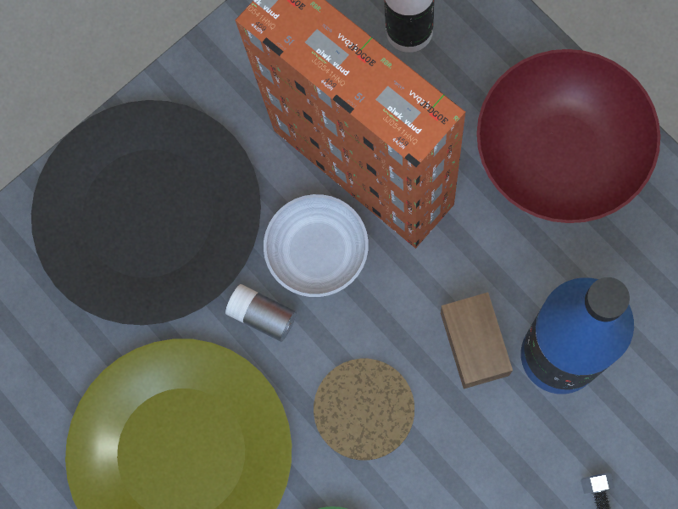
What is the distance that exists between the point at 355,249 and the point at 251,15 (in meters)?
0.310

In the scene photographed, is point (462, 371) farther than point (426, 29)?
No

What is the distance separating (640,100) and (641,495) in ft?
1.235

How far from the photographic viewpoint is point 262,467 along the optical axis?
1166mm

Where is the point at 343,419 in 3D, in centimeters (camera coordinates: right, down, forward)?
(0.4, 15.8, 117.8)

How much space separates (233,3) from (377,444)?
47.8 centimetres

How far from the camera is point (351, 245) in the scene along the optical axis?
121.2 cm

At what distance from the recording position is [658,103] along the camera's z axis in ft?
7.251

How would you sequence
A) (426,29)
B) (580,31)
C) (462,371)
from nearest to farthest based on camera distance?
(462,371)
(426,29)
(580,31)

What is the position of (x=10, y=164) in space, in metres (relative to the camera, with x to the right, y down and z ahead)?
(-0.603, -0.166, 2.259)

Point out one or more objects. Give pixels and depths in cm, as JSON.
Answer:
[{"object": "bowl", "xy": [568, 136], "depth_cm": 122.6}, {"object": "box", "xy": [356, 111], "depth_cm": 95.2}]

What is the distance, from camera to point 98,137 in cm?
124.7

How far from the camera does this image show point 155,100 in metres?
1.249

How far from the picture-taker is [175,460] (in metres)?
1.179

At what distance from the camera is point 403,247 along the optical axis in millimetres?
1215

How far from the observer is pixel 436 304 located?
120.1 cm

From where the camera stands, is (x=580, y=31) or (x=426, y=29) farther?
(x=580, y=31)

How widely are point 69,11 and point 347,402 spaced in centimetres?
138.5
